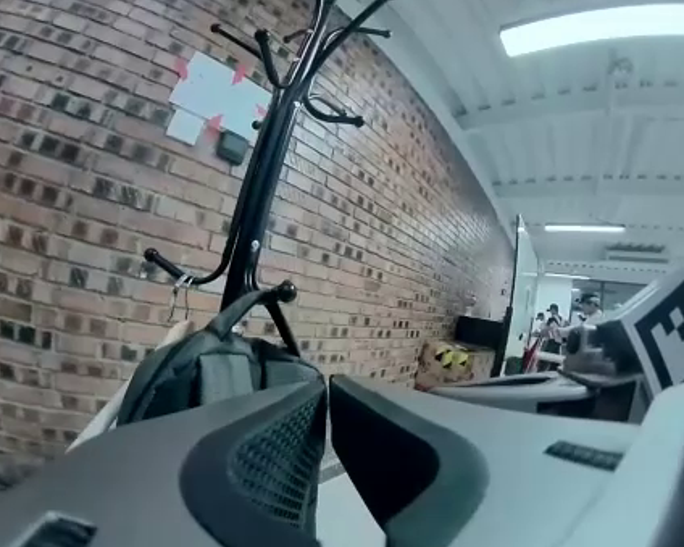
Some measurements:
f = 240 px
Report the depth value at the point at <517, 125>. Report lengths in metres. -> approximately 1.778 m
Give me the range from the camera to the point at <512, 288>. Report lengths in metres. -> approximately 1.293 m
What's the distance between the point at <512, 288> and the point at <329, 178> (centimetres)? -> approximately 120.8 cm
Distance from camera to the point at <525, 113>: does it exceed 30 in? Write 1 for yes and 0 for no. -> 1
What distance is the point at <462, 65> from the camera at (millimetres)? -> approximately 1502 mm
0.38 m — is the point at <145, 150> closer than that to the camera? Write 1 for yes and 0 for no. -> 0
